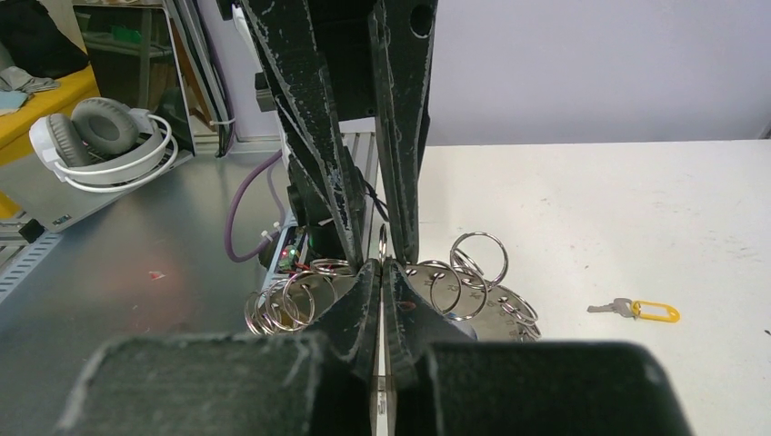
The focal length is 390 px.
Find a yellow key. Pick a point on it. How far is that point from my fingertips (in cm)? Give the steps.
Where the fingertips would meet: at (383, 268), depth ~ 14.9 cm
Yellow key: at (641, 306), depth ~ 43.1 cm
Ahead = object depth - fingertip depth = 43.1 - 14.9 = 28.2 cm
Right of the fingertips ~ 28.4 cm
Down from the fingertips ~ 7.7 cm
Straight-line distance = sqrt(ahead**2 + right**2 + down**2) = sqrt(28.2**2 + 28.4**2 + 7.7**2) = 40.8 cm
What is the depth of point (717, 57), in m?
0.63
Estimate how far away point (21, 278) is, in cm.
52.2
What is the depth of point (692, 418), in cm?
34.4
